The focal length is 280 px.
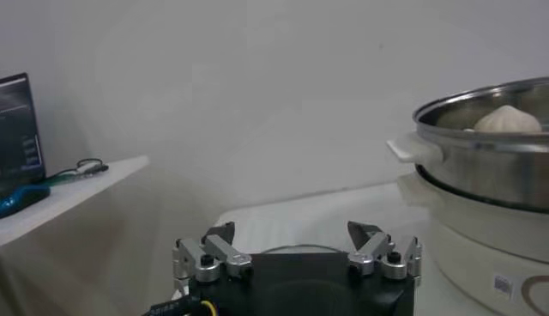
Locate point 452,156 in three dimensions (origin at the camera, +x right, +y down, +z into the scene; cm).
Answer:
(18.6, -0.4, 29.6)

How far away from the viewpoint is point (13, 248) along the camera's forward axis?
900mm

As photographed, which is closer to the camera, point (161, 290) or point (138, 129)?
point (138, 129)

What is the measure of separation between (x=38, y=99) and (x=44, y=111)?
0.03m

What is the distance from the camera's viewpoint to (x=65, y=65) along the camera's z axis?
28.20 inches

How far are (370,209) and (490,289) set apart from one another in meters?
0.31

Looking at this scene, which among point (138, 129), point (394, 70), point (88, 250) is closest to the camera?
point (394, 70)

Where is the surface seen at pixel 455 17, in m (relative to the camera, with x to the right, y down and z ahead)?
(0.381, -0.305, 0.595)

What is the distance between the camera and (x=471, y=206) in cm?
29.1

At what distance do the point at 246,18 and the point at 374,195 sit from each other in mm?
505

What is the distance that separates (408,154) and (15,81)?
2.900ft

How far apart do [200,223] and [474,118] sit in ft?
2.26

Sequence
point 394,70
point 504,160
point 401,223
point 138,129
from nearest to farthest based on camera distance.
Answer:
point 504,160 < point 401,223 < point 394,70 < point 138,129

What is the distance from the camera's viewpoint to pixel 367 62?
2.103 feet

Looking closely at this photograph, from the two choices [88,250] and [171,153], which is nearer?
[171,153]

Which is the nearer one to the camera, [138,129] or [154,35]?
[154,35]

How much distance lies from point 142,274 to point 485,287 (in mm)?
891

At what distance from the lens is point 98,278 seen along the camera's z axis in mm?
901

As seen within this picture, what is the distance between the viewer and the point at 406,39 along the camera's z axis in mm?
618

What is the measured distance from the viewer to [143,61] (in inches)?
27.26

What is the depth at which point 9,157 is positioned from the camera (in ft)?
2.22

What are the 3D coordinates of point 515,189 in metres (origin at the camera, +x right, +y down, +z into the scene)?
(0.213, 0.026, 0.249)

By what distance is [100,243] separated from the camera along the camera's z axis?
2.821 feet
